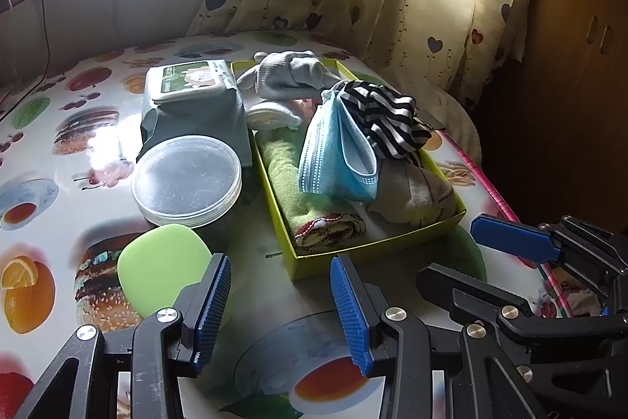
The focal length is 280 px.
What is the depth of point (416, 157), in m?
0.227
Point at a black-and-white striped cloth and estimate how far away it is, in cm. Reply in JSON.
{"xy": [382, 111], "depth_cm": 19.1}
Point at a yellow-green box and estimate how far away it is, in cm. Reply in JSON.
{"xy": [301, 266], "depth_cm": 16.8}
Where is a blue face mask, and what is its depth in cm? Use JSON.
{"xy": [339, 167], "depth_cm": 17.8}
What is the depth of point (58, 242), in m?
0.181
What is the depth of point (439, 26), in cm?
59.5
